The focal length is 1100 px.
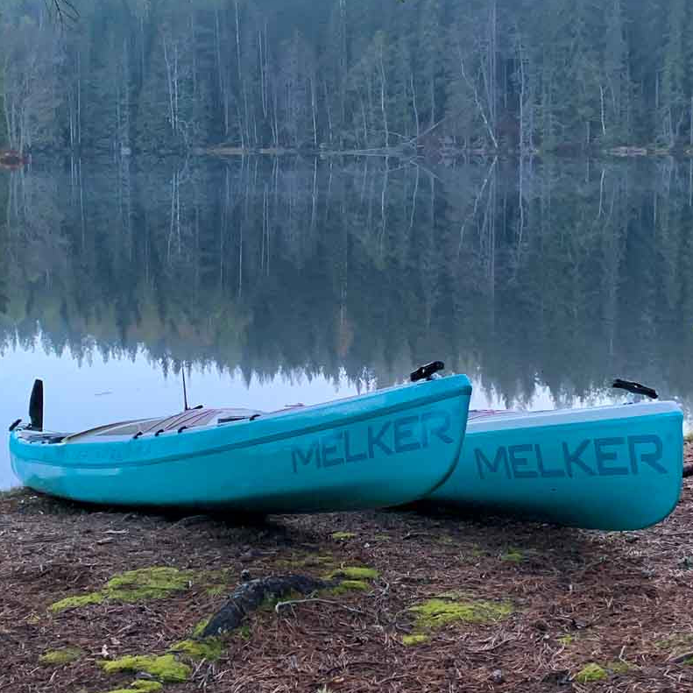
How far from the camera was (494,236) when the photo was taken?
82.6 feet

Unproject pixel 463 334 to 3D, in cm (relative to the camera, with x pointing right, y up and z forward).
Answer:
(158, 16, 1476)

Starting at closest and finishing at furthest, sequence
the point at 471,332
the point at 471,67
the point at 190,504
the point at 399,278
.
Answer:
1. the point at 190,504
2. the point at 471,332
3. the point at 399,278
4. the point at 471,67

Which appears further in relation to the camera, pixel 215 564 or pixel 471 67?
pixel 471 67

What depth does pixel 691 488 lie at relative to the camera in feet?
20.8

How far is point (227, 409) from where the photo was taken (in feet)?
22.0

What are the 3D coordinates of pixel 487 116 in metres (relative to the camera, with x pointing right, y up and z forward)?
(9.41, 15.36, 73.37)

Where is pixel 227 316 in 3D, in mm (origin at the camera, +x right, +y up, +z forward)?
(-1780, 445, 16438)

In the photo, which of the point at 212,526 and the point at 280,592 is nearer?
the point at 280,592

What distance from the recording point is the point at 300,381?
1209 cm

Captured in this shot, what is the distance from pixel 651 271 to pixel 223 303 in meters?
7.54

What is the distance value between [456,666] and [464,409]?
1.46 meters

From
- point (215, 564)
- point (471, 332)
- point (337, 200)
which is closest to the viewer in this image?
point (215, 564)

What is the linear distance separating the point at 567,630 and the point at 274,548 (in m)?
1.67

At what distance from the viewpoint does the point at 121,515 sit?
6.16 m

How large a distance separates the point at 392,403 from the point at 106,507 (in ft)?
7.76

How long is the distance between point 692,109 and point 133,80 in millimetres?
38500

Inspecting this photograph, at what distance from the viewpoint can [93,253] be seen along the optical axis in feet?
76.2

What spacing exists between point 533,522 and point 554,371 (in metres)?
7.01

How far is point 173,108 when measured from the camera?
75.6 metres

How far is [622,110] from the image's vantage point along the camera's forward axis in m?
67.9

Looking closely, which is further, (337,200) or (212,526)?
(337,200)

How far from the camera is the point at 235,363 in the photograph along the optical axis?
42.5ft
